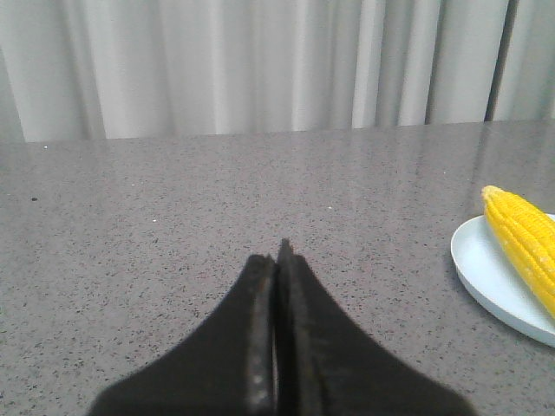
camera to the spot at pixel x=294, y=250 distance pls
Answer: approximately 0.417 m
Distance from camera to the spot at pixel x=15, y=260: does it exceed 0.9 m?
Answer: no
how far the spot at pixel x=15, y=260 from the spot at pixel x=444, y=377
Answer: approximately 0.386 m
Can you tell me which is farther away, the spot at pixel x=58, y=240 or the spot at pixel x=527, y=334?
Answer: the spot at pixel x=58, y=240
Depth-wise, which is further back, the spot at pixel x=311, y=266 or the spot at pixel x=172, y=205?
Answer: the spot at pixel x=172, y=205
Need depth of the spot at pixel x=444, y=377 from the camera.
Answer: approximately 0.285 m
